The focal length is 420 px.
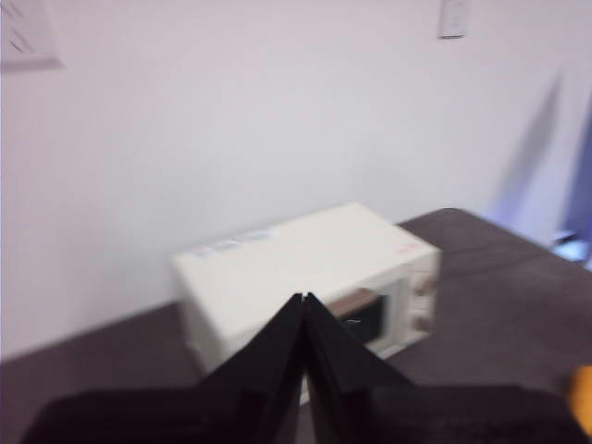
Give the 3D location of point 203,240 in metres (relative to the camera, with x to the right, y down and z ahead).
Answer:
(-0.207, 0.036, 0.877)

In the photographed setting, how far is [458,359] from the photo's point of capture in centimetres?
73.3

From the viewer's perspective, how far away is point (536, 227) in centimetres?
160.2

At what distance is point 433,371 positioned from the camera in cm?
71.3

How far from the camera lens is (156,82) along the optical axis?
702 mm

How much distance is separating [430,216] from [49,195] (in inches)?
36.87

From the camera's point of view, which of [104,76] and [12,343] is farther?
[12,343]

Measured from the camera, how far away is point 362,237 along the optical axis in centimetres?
69.9

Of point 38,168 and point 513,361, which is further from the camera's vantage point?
point 513,361

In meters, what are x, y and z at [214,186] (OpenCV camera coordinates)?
(-0.177, -0.072, 0.837)

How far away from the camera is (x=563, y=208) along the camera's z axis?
64.94 inches

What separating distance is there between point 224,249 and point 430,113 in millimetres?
676

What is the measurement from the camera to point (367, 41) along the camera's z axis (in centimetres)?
88.0

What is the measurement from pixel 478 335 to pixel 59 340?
0.788 metres

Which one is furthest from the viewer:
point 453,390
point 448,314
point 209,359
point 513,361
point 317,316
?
point 448,314

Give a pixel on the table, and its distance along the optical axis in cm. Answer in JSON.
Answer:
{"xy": [499, 306], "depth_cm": 85.3}

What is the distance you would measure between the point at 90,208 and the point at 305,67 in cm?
48.0

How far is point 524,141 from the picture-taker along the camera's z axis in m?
1.331
